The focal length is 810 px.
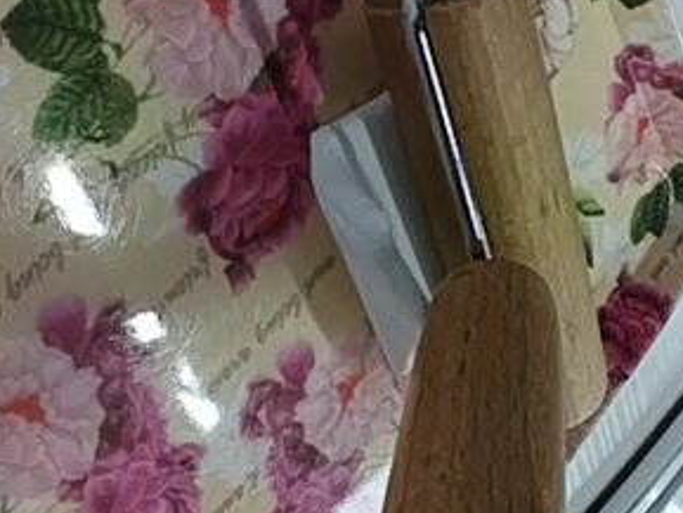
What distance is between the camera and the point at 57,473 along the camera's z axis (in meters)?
0.143

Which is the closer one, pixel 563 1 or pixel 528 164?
pixel 528 164

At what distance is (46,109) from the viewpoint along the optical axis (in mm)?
125

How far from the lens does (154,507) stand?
6.16 inches

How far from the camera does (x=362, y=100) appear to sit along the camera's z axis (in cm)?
16.0

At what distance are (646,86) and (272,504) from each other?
148 millimetres

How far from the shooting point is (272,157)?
152mm

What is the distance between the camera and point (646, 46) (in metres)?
0.201

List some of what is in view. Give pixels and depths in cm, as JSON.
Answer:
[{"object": "roller", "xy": [509, 164], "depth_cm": 13.7}]

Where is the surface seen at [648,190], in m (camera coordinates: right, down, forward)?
(0.091, -0.019, 0.225)

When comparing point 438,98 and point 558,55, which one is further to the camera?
point 558,55

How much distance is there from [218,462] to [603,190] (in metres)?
0.125

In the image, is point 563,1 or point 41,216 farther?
point 563,1

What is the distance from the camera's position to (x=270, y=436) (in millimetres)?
169

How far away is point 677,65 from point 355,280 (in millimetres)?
115

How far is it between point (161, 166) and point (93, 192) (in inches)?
0.52

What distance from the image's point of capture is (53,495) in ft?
0.470

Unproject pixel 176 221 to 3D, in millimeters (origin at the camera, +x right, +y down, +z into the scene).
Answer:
(-30, -6, 144)
